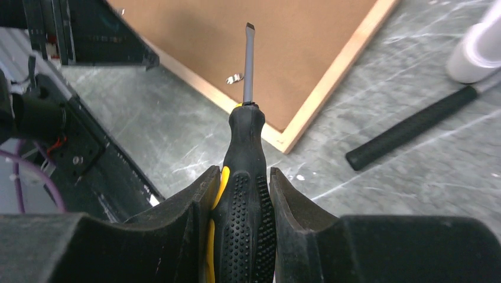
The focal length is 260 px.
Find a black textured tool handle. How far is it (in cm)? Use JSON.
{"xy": [432, 115], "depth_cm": 23.3}
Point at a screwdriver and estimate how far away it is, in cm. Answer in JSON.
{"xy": [242, 232], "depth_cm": 9.9}
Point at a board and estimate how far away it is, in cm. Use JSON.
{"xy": [312, 36], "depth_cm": 28.4}
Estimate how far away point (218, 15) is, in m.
0.327
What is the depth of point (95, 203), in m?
0.351
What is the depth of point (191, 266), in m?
0.083
